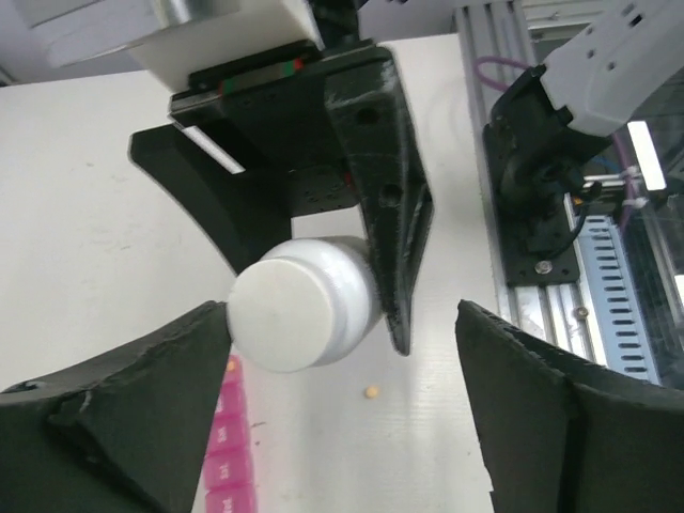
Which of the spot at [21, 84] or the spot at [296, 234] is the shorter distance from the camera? the spot at [296, 234]
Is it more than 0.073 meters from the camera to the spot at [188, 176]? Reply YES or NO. YES
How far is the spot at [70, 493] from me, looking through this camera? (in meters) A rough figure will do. 0.07 meters
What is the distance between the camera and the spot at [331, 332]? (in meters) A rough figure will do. 0.14 meters
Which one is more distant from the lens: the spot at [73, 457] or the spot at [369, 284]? the spot at [369, 284]
